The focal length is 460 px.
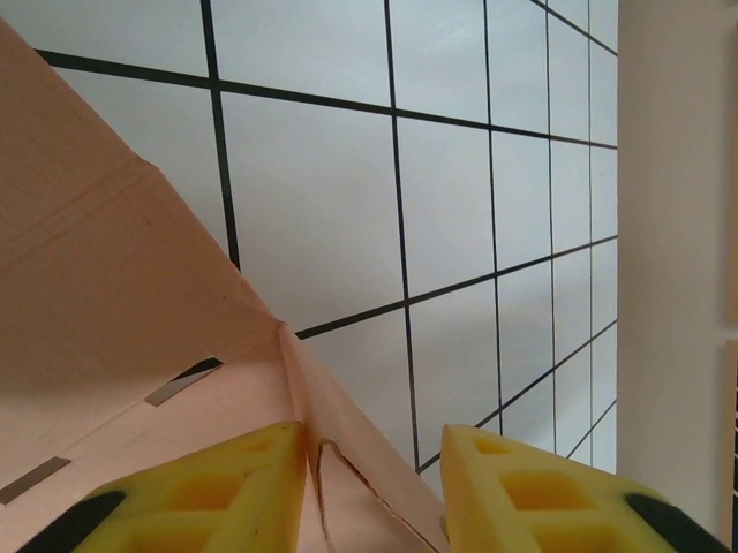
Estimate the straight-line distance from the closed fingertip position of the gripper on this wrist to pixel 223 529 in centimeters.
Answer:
4.2

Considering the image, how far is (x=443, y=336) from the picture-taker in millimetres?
277

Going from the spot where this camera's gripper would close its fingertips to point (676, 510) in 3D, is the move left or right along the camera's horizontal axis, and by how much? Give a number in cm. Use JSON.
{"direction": "right", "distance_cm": 4.0}

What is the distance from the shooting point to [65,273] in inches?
4.59

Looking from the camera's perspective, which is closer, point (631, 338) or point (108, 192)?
point (108, 192)

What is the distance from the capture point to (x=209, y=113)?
0.533 ft

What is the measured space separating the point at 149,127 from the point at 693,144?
0.577m

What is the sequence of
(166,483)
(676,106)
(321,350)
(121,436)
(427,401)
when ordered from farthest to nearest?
(676,106) → (427,401) → (321,350) → (121,436) → (166,483)

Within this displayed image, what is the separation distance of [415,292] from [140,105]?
0.528 ft

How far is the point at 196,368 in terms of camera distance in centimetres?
14.8

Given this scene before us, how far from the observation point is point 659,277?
0.545 m

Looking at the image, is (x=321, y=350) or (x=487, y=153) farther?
(x=487, y=153)

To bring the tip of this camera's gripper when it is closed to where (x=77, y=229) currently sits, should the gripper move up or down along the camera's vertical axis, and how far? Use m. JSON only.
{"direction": "up", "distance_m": 0.047}

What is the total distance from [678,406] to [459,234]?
0.460 meters

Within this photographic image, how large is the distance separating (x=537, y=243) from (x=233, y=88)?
0.279m

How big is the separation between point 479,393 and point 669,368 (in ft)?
1.252

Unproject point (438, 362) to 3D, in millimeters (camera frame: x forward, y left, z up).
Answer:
(274, -43, -50)

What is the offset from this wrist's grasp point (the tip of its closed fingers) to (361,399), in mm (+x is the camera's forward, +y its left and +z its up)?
(133, 4, -26)

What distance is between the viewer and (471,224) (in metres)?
0.293

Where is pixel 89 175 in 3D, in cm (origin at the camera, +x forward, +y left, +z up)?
(11.9, 7.3, 2.7)

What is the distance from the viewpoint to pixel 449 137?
0.271 metres

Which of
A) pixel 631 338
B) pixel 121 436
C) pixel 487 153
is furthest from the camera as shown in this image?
pixel 631 338

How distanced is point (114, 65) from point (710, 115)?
59.0 cm

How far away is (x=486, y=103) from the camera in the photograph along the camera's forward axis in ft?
0.985

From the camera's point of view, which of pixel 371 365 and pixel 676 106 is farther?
pixel 676 106

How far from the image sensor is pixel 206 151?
163mm

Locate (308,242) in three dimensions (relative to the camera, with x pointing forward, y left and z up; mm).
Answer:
(198, 25, 16)
